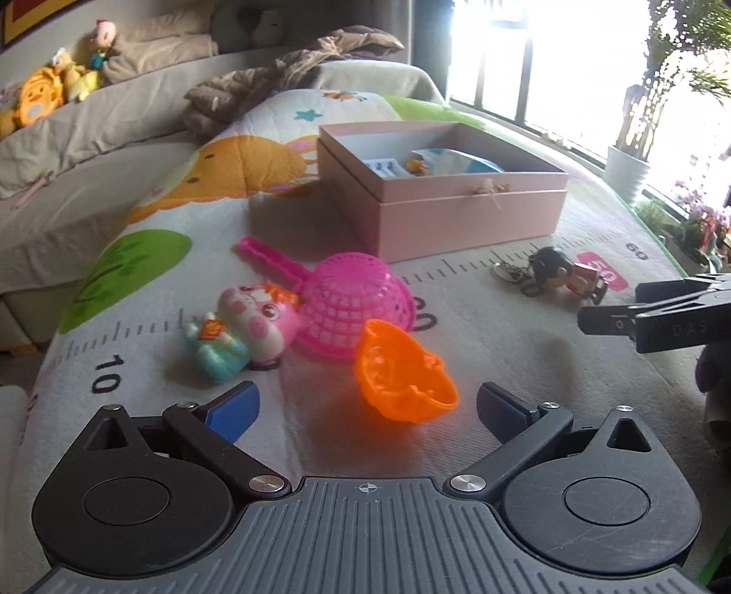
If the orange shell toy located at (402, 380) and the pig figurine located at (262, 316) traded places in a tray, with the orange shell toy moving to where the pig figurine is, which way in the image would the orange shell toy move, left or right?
left
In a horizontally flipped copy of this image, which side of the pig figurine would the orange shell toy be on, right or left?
left
